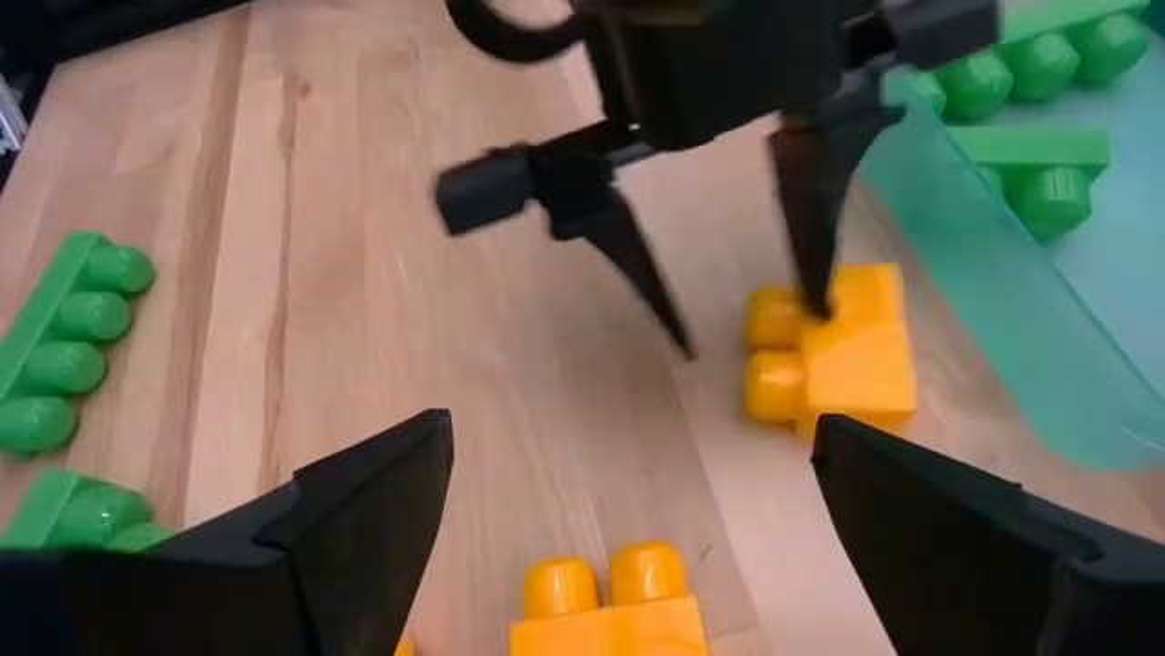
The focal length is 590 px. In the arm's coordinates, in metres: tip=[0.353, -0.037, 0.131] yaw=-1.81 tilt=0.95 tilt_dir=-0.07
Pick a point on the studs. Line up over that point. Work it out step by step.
Studs: at (780, 327)
Going straight down, the gripper lands at: (695, 569)
Gap right in the image ~ 0.043 m
Gap up in the image ~ 0.085 m
Image right, in the arm's axes = (cos(yaw), sin(yaw)) = (cos(-1.81), sin(-1.81)) = (-0.237, -0.972)
Image up, in the arm's axes = (-sin(yaw), cos(yaw)) = (0.972, -0.237)
Move = gap right * image right + gap up * image up = 0.043 * (-0.237, -0.972) + 0.085 * (0.972, -0.237) = (0.072, -0.062) m
New position = tip + move = (0.353, -0.037) + (0.072, -0.062) = (0.425, -0.099) m
Length of the move = sqrt(0.072**2 + (-0.062)**2) = 0.095 m
Lined up before the move (within 0.02 m)? 0.095 >= 0.02, so no
